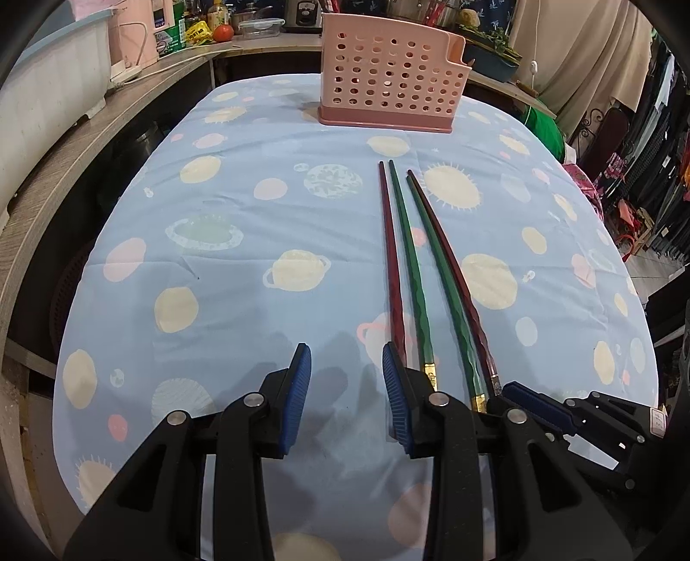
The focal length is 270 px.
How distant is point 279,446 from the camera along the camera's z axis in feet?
0.21

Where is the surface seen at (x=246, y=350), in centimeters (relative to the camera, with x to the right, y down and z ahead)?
(-5.9, 4.1, 14.6)

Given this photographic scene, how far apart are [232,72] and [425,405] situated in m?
0.93

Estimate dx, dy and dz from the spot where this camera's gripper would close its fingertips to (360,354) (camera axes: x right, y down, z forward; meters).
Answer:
(0.009, 0.009, 0.022)

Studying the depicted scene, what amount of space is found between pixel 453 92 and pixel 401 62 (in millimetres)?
89

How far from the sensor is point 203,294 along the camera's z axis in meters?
0.16

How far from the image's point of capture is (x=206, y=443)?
0.209 feet

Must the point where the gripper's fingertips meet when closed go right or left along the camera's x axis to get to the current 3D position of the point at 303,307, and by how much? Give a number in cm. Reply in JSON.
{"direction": "left", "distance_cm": 2.7}

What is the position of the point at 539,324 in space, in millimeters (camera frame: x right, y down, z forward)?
(158, 36, 173)

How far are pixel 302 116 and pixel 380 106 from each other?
10.1 centimetres

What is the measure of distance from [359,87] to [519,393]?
0.33 metres

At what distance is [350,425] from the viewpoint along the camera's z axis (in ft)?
0.43

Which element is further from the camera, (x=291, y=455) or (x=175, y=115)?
(x=175, y=115)

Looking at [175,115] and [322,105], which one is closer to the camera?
[322,105]

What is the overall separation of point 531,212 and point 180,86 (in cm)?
74.9

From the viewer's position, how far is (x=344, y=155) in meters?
0.25

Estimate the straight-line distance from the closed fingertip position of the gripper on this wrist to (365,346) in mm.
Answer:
27

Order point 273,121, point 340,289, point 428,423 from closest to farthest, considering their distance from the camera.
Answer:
point 428,423 < point 340,289 < point 273,121

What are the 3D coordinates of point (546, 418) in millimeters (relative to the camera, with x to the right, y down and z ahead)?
(117, 81, 107)

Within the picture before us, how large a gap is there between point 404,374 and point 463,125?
40.0 cm

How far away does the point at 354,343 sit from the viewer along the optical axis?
155 mm

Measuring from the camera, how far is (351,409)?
13.5 centimetres

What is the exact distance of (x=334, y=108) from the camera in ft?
0.89

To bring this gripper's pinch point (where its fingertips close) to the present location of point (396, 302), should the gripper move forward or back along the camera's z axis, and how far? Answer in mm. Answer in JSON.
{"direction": "forward", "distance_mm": 39}

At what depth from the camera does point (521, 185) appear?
26.7 centimetres

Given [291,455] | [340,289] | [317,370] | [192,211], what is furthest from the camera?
[192,211]

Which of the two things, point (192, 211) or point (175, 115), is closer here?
point (192, 211)
